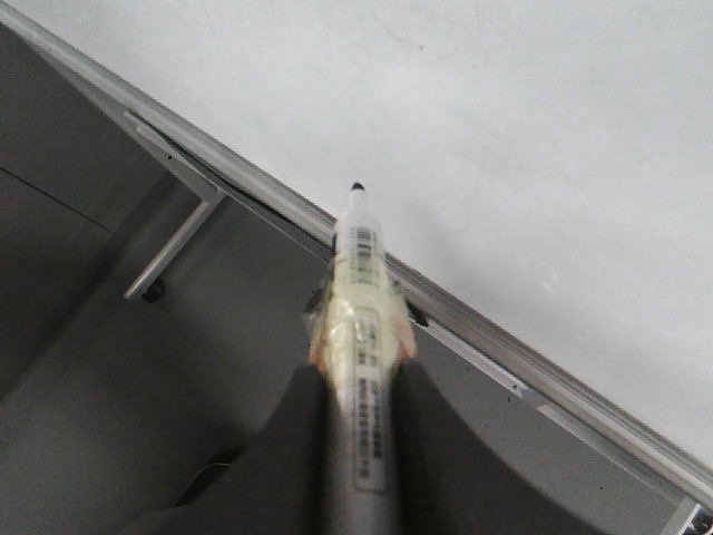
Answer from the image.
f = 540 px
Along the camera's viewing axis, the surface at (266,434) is 8.5 centimeters out.
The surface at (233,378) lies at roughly 117.1 centimeters from the camera.
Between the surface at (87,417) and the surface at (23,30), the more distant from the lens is the surface at (87,417).
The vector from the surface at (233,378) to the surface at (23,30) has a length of 87.9 centimeters.
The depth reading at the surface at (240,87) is 29.8 centimeters.
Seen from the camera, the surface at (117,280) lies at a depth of 128.3 centimeters.
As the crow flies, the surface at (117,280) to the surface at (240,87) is 111.7 centimeters.
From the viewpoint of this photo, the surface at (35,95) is 86.3 centimeters away.
